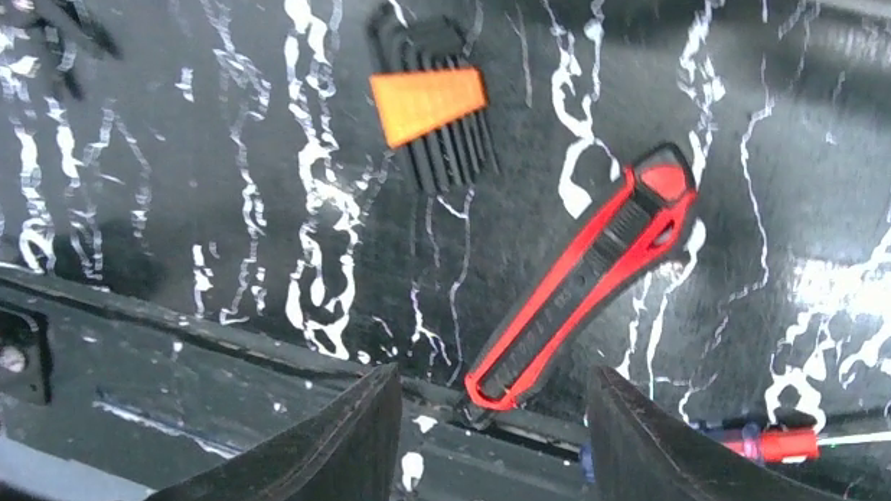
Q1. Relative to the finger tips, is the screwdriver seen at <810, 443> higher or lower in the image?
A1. Lower

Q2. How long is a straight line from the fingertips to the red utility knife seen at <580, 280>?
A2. 13.0 cm

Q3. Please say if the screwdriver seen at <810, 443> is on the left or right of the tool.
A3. Right

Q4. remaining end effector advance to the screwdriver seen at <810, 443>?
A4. 3.4 cm

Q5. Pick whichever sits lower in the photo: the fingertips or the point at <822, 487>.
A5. The point at <822, 487>

